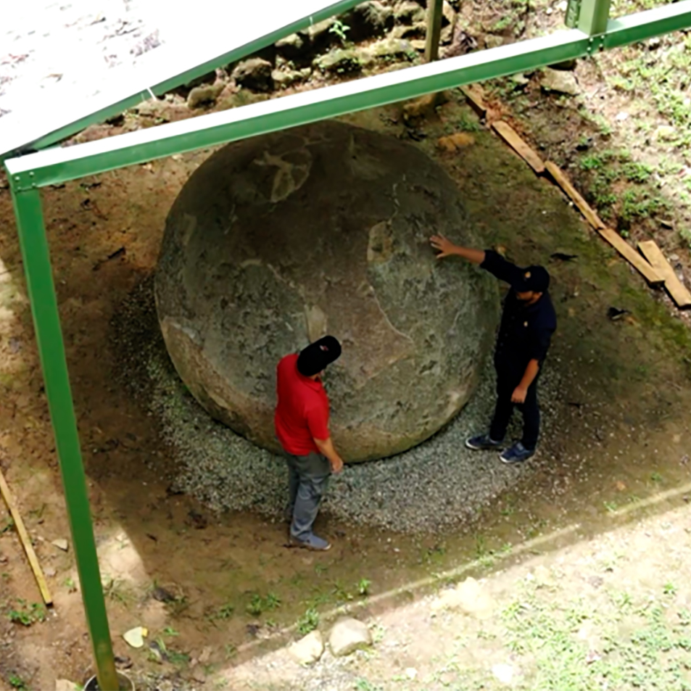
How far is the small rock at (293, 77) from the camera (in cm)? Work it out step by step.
Opposite edges: (272, 80), (311, 69)
Real span ≈ 33.4 cm
Apparent span = √((311 - 272)² + (80 - 69)²) = 41 px
Focal length ≈ 1170 px
Distance from the camera = focal length · real span / apparent span = 1170 · 33.4 / 41 = 953.1 cm
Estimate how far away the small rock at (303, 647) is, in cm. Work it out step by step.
Opposite edges: (292, 657), (322, 638)
Real span ≈ 17.2 cm
Apparent span = √((322 - 292)² + (657 - 638)²) = 36 px
Distance from the camera = focal length · real span / apparent span = 1170 · 17.2 / 36 = 559.0 cm
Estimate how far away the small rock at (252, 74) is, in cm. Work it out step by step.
Opposite edges: (231, 74), (271, 74)
Real span ≈ 32.1 cm
Apparent span = 271 - 231 = 40 px
Distance from the camera = focal length · real span / apparent span = 1170 · 32.1 / 40 = 938.9 cm
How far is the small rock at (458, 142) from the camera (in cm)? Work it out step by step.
Opposite edges: (438, 146), (474, 137)
Real span ≈ 28.6 cm
Apparent span = √((474 - 438)² + (146 - 137)²) = 37 px
Distance from the camera = focal length · real span / apparent span = 1170 · 28.6 / 37 = 904.4 cm
